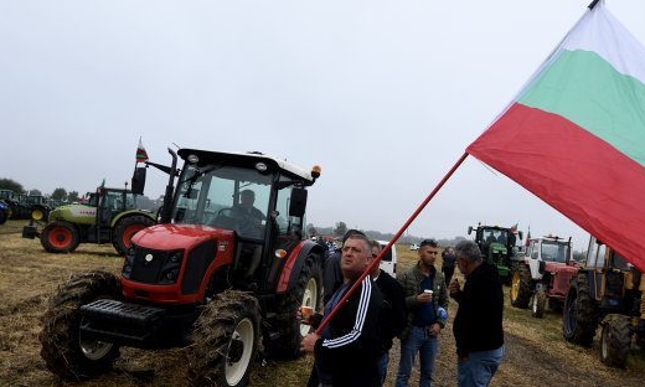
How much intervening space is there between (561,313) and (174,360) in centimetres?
1128

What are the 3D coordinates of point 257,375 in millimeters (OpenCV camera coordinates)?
(-717, 2092, 5437)

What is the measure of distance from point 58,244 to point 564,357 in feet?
52.7

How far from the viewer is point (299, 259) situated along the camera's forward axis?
230 inches

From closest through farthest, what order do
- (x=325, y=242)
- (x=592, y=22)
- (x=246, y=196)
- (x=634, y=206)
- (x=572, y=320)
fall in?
(x=634, y=206)
(x=592, y=22)
(x=246, y=196)
(x=325, y=242)
(x=572, y=320)

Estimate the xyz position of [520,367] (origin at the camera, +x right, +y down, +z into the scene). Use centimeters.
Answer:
(296, 262, 676)

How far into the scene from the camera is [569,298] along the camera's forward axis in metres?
9.58

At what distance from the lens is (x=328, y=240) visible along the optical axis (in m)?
8.85

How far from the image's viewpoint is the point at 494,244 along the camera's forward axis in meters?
17.9

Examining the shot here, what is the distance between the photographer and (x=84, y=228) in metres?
17.8

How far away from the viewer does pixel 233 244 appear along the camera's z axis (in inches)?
217

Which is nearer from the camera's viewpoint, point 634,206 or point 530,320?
point 634,206

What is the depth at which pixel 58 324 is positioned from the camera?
4578 mm

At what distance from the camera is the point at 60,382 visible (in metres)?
4.84

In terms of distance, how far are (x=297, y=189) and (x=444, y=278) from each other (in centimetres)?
214

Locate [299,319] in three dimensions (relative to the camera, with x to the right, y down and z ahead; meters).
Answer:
(-0.25, 1.54, 5.78)

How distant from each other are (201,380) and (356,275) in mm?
2029

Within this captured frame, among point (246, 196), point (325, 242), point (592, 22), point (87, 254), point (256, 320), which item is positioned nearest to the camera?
point (592, 22)

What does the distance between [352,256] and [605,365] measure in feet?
21.1

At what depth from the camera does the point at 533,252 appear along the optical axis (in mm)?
14583

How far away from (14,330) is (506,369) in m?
6.80

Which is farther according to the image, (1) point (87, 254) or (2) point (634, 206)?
(1) point (87, 254)

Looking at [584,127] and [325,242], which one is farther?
[325,242]
